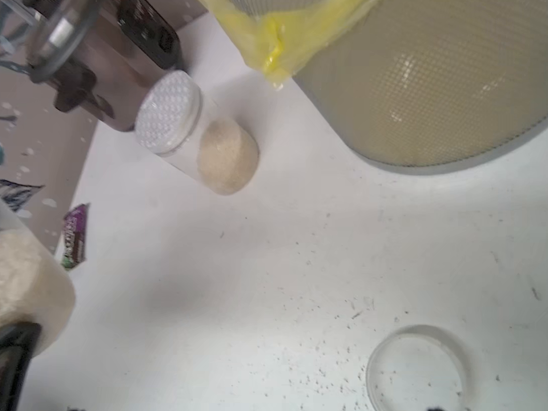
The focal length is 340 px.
With the gripper opened to 1.7 inches, will the jar at (185, 129) fit between the fingers? True or false?
False

Which is nearer to the camera, would you say: the jar at (185, 129) or the yellow bag?
The yellow bag is closer to the camera.

